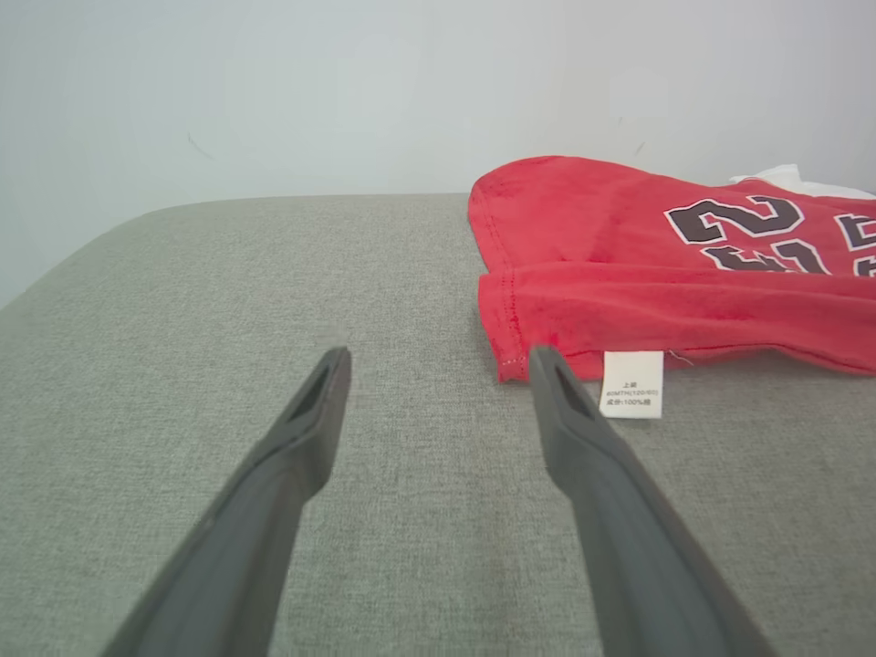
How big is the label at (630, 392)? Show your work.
Real span ≈ 3.1 cm
Opposite edges: (630, 417), (631, 352)
Span in the image = √((631 - 630)² + (417 - 352)²) = 65 px
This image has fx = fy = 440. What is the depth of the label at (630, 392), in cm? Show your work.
Depth = focal length · real span / span in the image = 440 · 3.1 / 65 = 21.0 cm
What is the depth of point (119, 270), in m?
0.329
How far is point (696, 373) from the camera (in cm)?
21.5
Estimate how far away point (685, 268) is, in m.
0.264
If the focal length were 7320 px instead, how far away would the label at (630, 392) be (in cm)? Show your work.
Depth = focal length · real span / span in the image = 7320 · 3.1 / 65 = 349.1 cm
